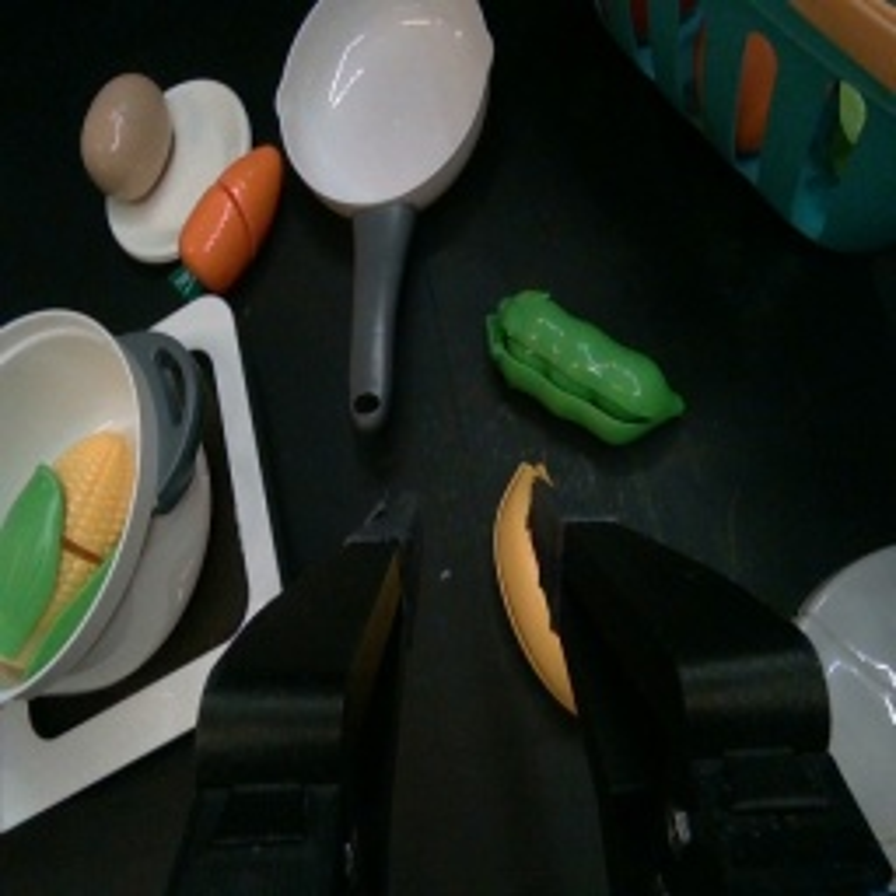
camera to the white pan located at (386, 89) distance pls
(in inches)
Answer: From the viewpoint of this photo, the white pan located at (386, 89) is 13 inches away.
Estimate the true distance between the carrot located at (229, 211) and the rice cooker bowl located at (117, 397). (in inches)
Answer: Between the carrot located at (229, 211) and the rice cooker bowl located at (117, 397), the distance is 4 inches.
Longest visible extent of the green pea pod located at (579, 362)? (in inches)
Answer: The estimate for the length of the green pea pod located at (579, 362) is 3 inches.
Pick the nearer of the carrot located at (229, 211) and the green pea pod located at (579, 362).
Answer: Comparing the carrot located at (229, 211) and the green pea pod located at (579, 362), the smaller distance from the camera belongs to the green pea pod.
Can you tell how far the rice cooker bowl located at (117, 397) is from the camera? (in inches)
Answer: Relative to the camera, the rice cooker bowl located at (117, 397) sits at a depth of 10 inches.
